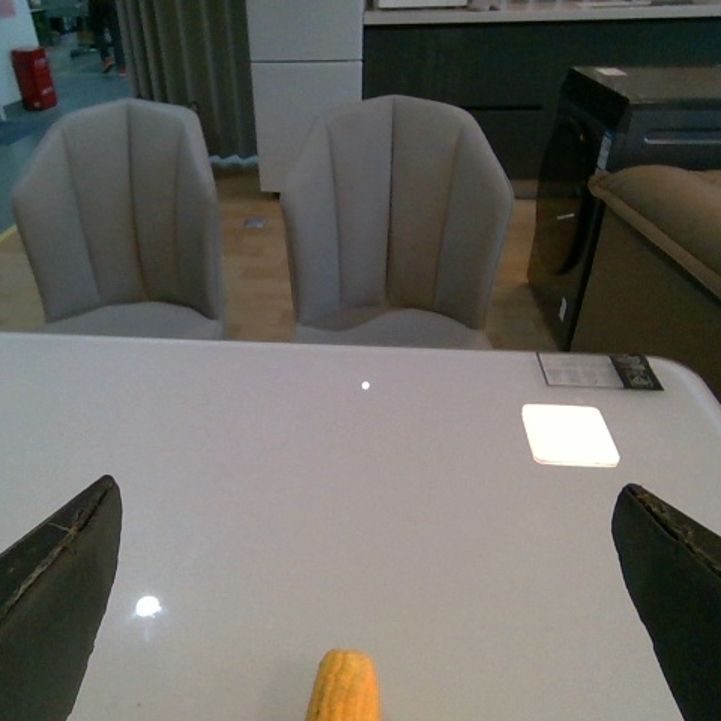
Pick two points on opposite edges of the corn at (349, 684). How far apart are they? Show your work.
Actual span ≈ 3.8 cm
Edge pixels: (314, 684), (376, 684)
Apparent span = 376 - 314 = 62 px
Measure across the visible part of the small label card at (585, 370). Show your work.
Actual span ≈ 13.7 cm
Edge pixels: (542, 370), (653, 372)
Apparent span = √((653 - 542)² + (372 - 370)²) = 111 px
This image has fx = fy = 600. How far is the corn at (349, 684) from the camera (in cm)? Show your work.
Depth = focal length · actual span / apparent span = 600 · 3.8 / 62 = 36.8 cm
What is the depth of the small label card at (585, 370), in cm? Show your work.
Depth = focal length · actual span / apparent span = 600 · 13.7 / 111 = 74.1 cm
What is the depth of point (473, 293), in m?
1.229
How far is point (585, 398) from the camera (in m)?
0.702
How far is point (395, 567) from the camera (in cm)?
50.2
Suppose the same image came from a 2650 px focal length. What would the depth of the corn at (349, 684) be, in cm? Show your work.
Depth = focal length · actual span / apparent span = 2650 · 3.8 / 62 = 162.4 cm
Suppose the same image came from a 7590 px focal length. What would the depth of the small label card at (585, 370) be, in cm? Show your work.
Depth = focal length · actual span / apparent span = 7590 · 13.7 / 111 = 936.8 cm
